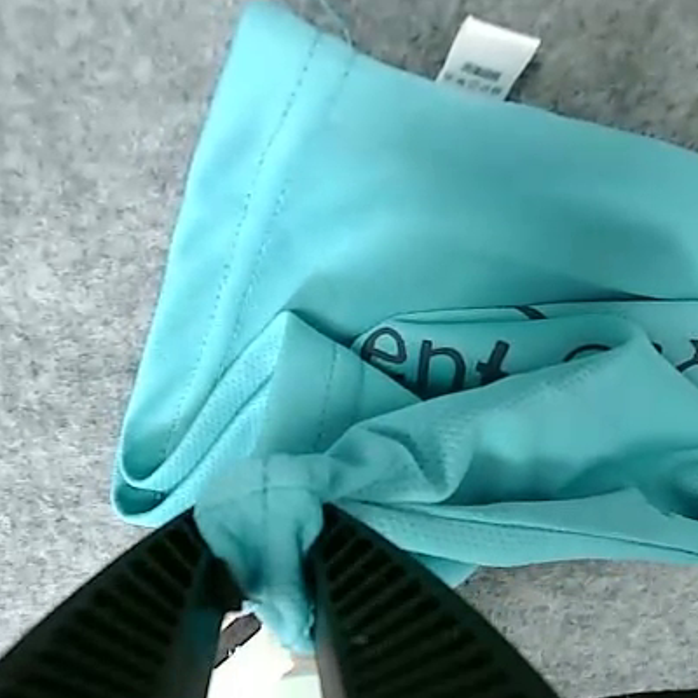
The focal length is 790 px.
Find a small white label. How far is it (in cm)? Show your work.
Pixel: (484, 56)
Opposite edges: (451, 48), (522, 71)
Apparent span = √((522 - 451)² + (71 - 48)²) = 75 px
Actual span ≈ 1.3 cm
Depth = focal length · actual span / apparent span = 790 · 1.3 / 75 = 13.7 cm
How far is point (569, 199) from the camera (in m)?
0.156
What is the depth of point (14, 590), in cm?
24.3
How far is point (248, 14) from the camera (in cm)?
12.7
